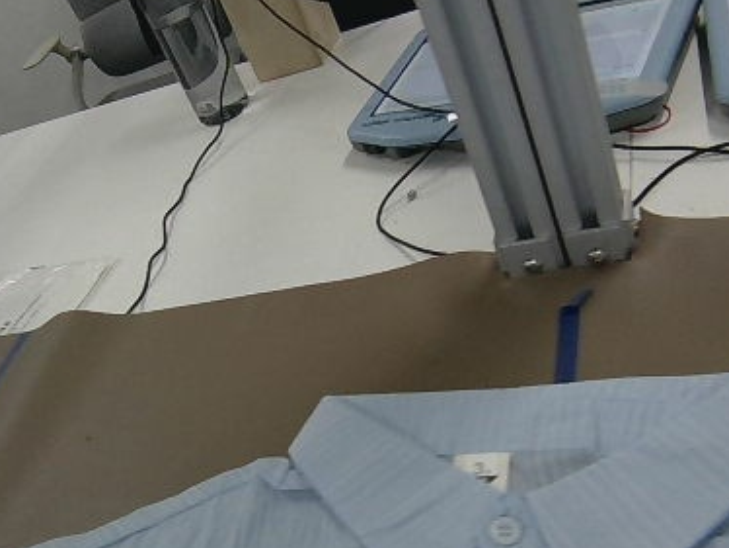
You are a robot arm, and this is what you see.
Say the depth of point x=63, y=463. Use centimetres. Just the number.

51.1

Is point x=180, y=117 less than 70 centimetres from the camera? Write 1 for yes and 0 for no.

0

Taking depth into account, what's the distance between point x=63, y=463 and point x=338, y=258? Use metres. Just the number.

0.333

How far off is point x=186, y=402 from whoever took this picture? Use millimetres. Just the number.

514

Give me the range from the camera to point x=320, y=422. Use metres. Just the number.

0.454

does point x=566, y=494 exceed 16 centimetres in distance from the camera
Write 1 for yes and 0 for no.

1

